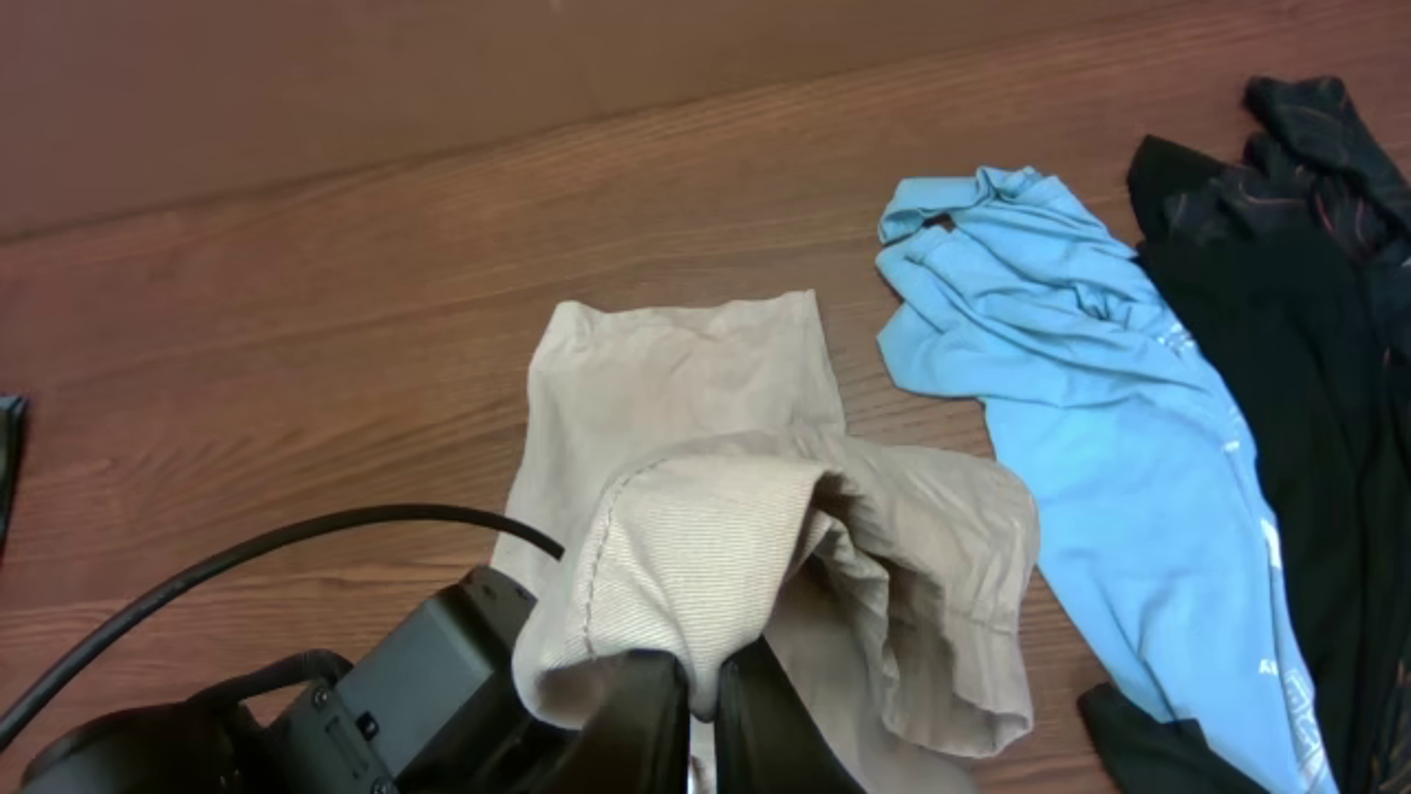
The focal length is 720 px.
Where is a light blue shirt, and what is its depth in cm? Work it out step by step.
Pixel: (1037, 329)
Edge pixels: (913, 179), (1319, 737)
Size in the image = √((1319 − 913)² + (737 − 179)²) = 690 px
Real size ≈ 41.8 cm
Depth = focal length × real size / size in the image = 720 × 41.8 / 690 = 43.6 cm
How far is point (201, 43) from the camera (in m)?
0.532
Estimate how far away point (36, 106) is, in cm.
57.9
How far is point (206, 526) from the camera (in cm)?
58.0
